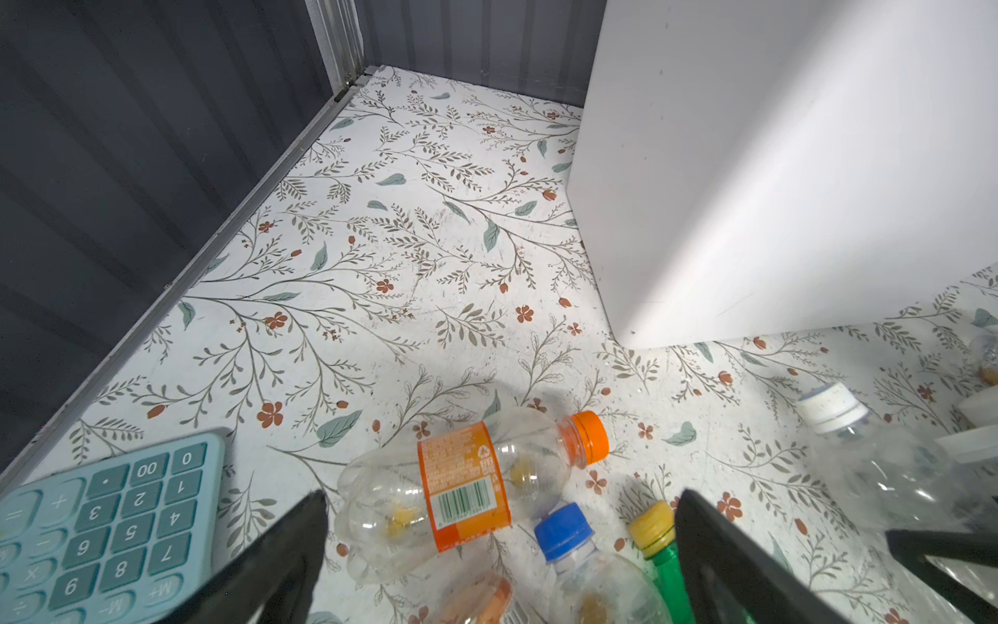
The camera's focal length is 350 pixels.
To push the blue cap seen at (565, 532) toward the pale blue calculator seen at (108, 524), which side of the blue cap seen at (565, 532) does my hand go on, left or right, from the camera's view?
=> Right.
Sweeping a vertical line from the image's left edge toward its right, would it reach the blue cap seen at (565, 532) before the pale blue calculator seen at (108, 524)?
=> No.
